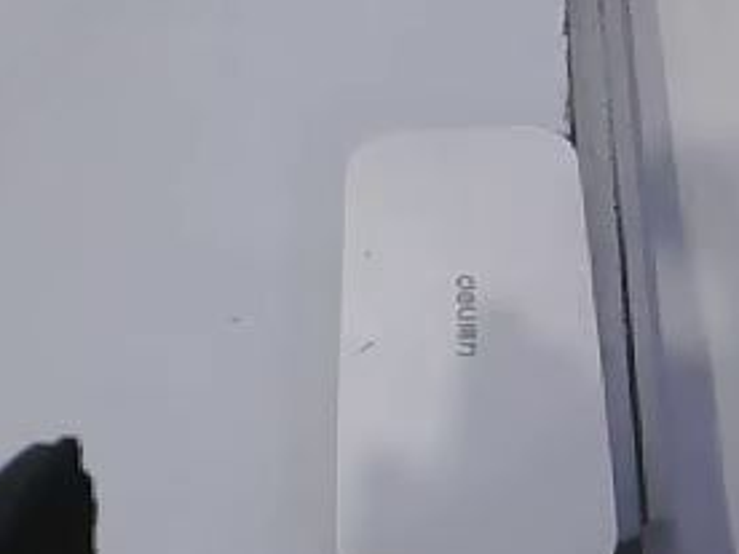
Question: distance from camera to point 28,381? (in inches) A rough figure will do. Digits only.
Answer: 14

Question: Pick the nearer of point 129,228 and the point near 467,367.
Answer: point near 467,367

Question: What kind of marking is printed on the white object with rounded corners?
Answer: Small grey lettering

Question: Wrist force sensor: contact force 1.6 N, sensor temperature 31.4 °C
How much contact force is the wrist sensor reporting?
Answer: 1.6 N

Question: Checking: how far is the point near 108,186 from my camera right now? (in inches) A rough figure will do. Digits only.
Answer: 15

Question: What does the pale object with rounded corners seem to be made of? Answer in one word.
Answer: Plastic

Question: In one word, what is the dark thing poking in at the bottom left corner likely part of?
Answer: Gripper

